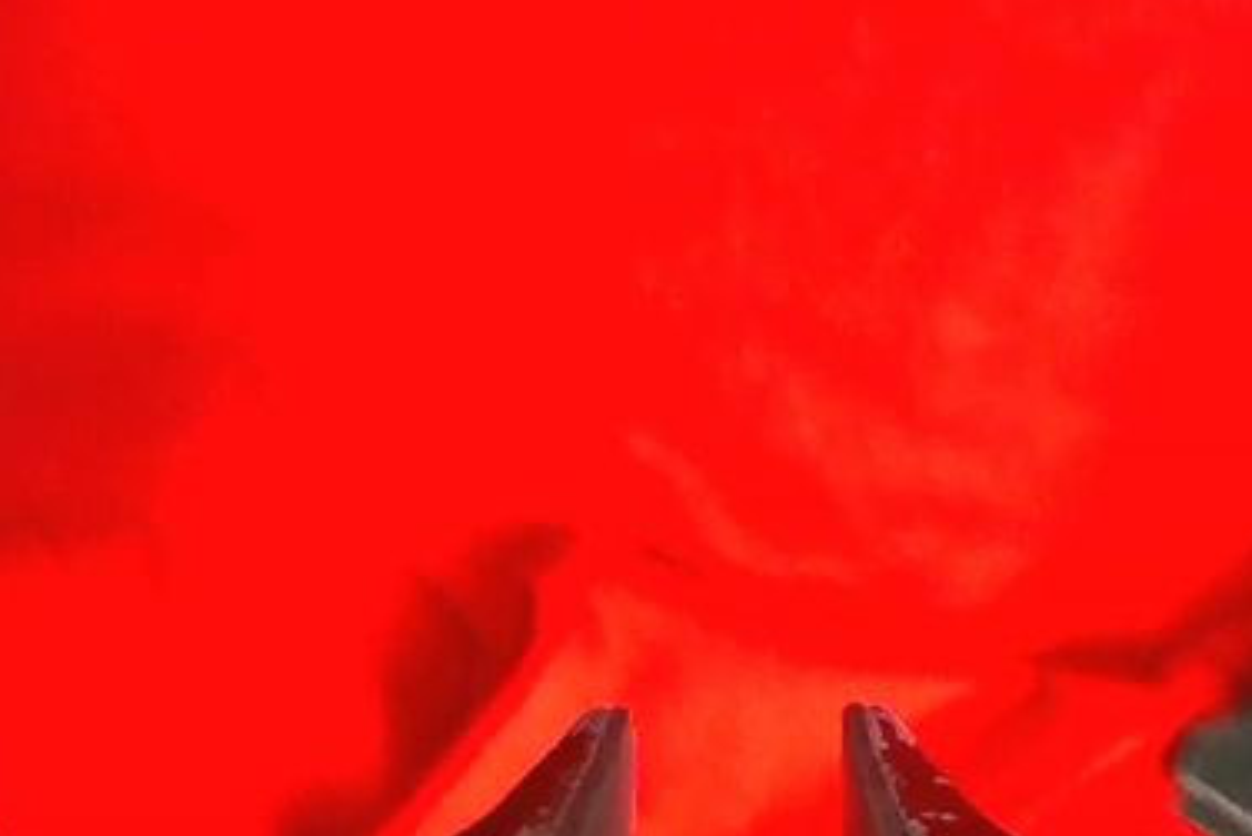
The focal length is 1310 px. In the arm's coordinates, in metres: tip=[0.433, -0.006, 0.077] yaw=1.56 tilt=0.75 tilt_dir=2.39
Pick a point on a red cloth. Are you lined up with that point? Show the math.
Red cloth: at (444, 268)
Spot straight below the gripper: (524, 590)
Gap right in the image: about -0.009 m
Gap up in the image: about 0.048 m
Image right, in the arm's axes = (cos(yaw), sin(yaw)) = (cos(1.56), sin(1.56)) = (0.011, 1.000)
Image up, in the arm's axes = (-sin(yaw), cos(yaw)) = (-1.000, 0.011)
Move = gap right * image right + gap up * image up = -0.009 * (0.011, 1.000) + 0.048 * (-1.000, 0.011) = (-0.048, -0.008) m
New position = tip + move = (0.433, -0.006) + (-0.048, -0.008) = (0.385, -0.014) m
Distance to move = sqrt((-0.048)^2 + (-0.008)^2) = 0.049 m
Lined up (within 0.02 m)? 0.049 >= 0.02, so no
